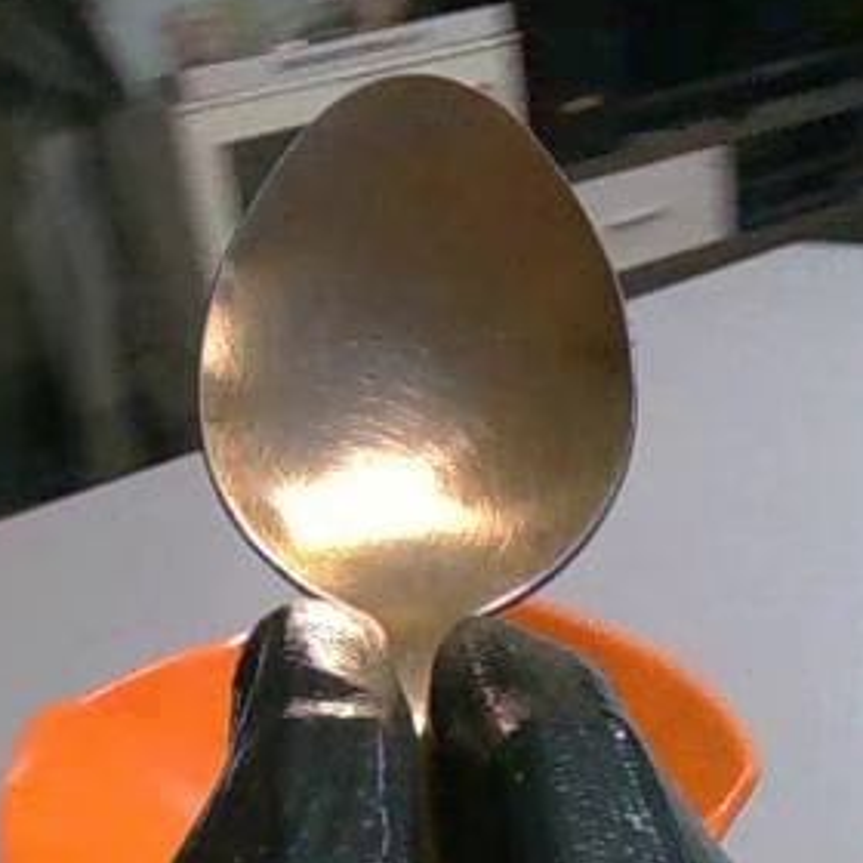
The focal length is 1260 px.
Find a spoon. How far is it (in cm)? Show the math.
Position in the image: (414, 355)
Edges: (260, 194), (578, 547)
Apparent size = sqrt((578 - 260)^2 + (547 - 194)^2) = 475 px
Real size ≈ 4.7 cm
Depth = focal length * real size / apparent size = 1260 * 4.7 / 475 = 12.5 cm
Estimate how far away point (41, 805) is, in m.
0.340
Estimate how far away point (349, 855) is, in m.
0.065
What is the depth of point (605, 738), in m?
0.073
